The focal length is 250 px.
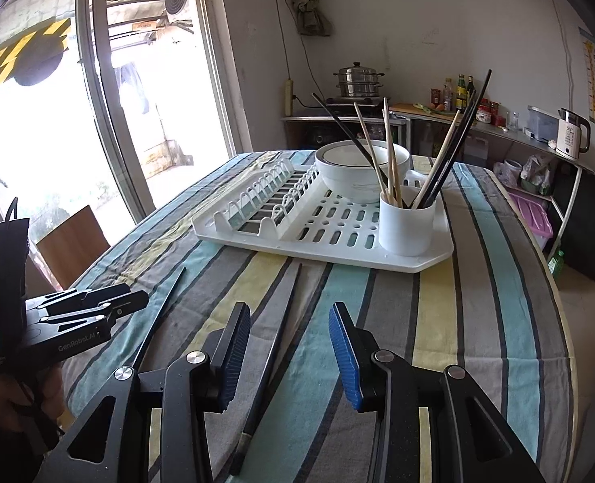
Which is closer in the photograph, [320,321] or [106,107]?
[320,321]

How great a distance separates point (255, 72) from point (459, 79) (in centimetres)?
119.6

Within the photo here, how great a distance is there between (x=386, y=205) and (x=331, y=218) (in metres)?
0.119

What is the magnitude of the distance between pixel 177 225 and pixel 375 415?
42.7cm

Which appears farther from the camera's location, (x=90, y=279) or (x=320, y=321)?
(x=90, y=279)

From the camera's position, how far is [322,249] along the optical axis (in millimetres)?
300

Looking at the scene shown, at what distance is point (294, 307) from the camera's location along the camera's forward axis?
24.6 cm

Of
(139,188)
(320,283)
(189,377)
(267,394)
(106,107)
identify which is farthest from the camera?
(139,188)

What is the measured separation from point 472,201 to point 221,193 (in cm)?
50.2

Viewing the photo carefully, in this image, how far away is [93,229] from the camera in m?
0.727

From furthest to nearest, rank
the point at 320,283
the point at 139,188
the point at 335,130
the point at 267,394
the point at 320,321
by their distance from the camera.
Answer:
the point at 335,130 → the point at 139,188 → the point at 320,283 → the point at 320,321 → the point at 267,394

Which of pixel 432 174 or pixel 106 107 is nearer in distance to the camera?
pixel 432 174

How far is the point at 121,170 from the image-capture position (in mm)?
840

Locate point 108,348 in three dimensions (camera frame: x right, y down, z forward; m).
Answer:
(-0.223, 0.126, 0.212)

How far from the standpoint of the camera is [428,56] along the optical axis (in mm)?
1048

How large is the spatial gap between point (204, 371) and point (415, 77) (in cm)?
173.6

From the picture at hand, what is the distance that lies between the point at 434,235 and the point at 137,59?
227.2 centimetres

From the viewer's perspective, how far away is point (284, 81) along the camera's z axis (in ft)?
4.224

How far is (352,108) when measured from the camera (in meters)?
1.164

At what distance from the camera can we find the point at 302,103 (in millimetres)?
1474

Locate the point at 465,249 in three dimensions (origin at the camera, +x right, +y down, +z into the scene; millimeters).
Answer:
(224, 10, 277)

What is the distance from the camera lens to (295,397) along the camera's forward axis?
17.0 cm

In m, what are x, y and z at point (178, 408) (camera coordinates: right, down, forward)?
(-0.032, 0.045, 0.050)
